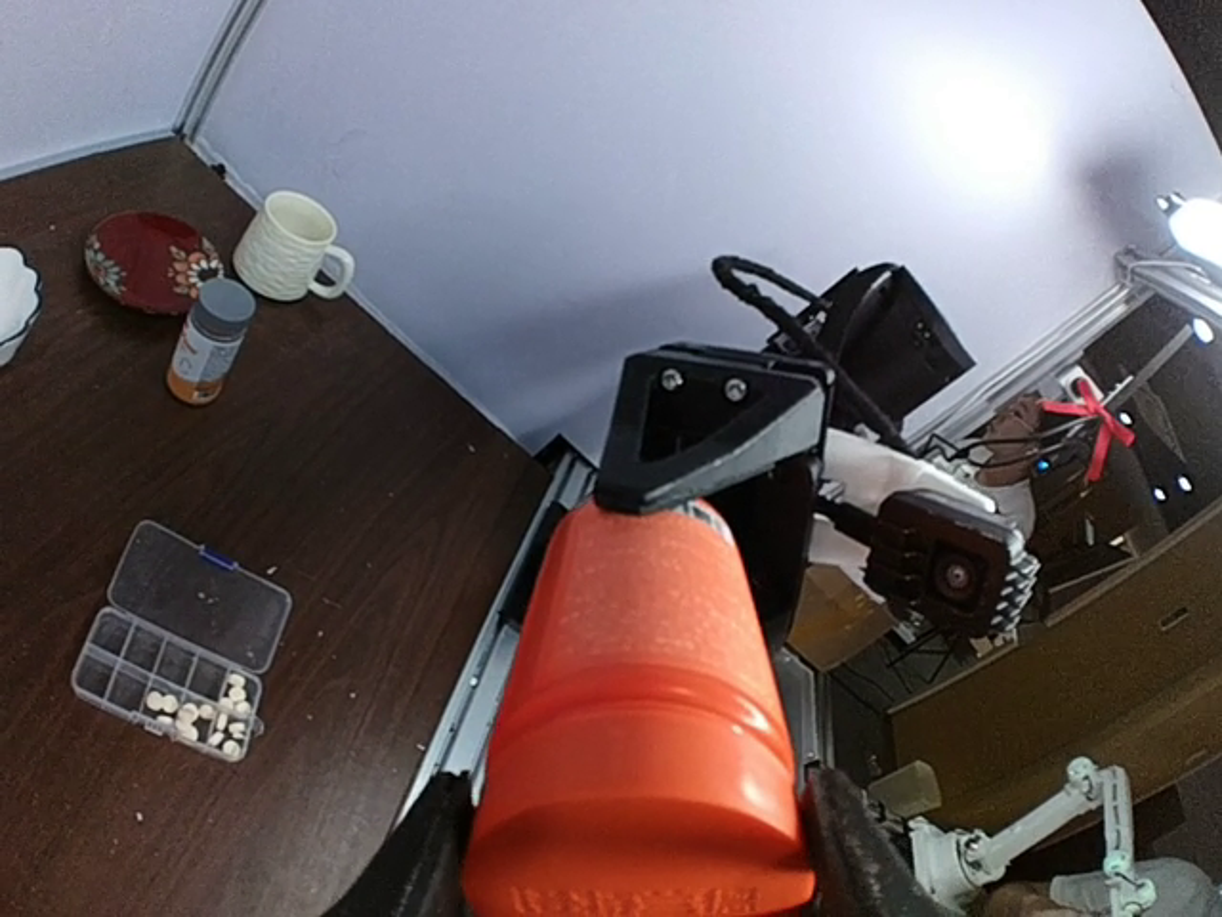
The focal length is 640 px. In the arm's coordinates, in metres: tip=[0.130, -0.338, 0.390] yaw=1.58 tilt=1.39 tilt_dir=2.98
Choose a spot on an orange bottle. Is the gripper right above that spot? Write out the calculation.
Orange bottle: at (638, 801)
Going straight down, the gripper lands at: (635, 811)
Error right in the image: about -0.017 m
Error up in the image: about -0.010 m
Image right, in the arm's axes = (cos(yaw), sin(yaw)) = (cos(1.58), sin(1.58)) = (-0.009, 1.000)
Image up, in the arm's axes = (-sin(yaw), cos(yaw)) = (-1.000, -0.009)
Move = error right * image right + error up * image up = -0.017 * (-0.009, 1.000) + (-0.010) * (-1.000, -0.009) = (0.010, -0.017) m
New position = tip + move = (0.130, -0.338) + (0.010, -0.017) = (0.140, -0.355) m
Length of the move = sqrt(0.010^2 + (-0.017)^2) = 0.01972 m
Lined up (within 0.02 m)? 0.01972 < 0.02, so yes
